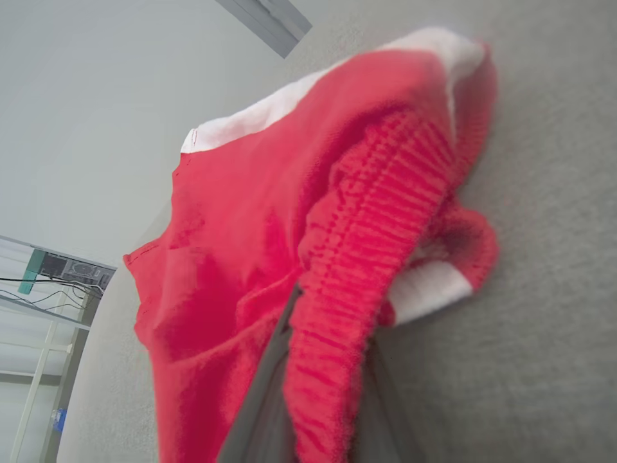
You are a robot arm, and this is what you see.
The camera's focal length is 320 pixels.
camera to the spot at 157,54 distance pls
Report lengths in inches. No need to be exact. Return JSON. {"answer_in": 22}
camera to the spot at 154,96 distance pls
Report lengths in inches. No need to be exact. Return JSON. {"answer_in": 25}
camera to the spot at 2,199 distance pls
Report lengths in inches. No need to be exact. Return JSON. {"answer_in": 32}
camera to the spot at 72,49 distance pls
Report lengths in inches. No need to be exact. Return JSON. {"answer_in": 22}
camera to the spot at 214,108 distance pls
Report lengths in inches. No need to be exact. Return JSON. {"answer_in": 25}
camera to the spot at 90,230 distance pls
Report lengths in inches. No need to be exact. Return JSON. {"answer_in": 37}
